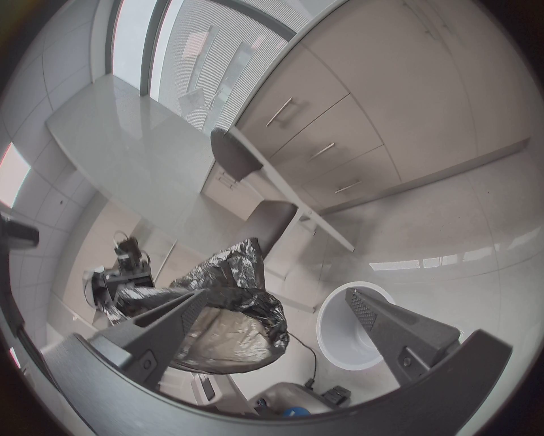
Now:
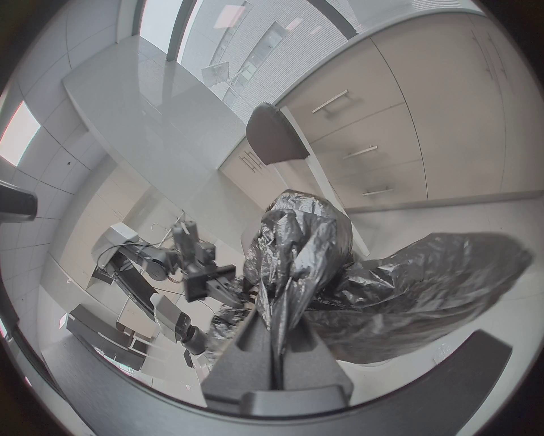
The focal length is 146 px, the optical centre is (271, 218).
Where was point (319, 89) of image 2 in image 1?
[267, 102]
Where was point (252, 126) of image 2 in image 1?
[213, 149]
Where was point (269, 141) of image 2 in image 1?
[230, 160]
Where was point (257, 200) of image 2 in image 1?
[241, 215]
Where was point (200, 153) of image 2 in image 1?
[182, 179]
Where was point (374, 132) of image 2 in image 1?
[328, 130]
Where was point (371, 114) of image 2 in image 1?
[321, 113]
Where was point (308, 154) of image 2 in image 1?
[261, 165]
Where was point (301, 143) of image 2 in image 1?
[253, 157]
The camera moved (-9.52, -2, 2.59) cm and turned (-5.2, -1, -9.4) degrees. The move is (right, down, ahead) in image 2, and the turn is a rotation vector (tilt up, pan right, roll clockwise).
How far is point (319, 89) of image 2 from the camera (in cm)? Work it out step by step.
Match in image 1: (267, 102)
Lens distortion: too large to triangulate
Estimated depth ~ 37.8 cm
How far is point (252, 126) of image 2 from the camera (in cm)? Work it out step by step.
Match in image 1: (213, 149)
Lens distortion: too large to triangulate
Estimated depth ~ 47.9 cm
